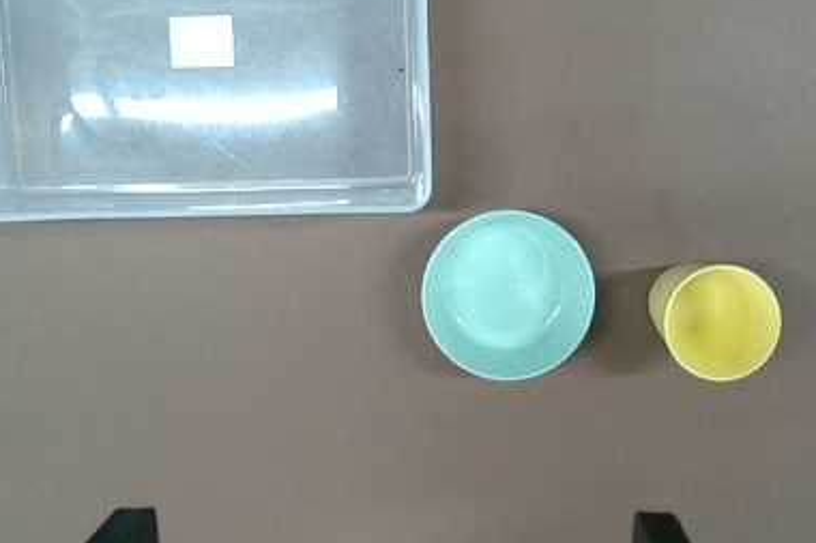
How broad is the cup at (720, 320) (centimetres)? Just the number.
8.1

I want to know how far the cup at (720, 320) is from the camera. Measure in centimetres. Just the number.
59.8

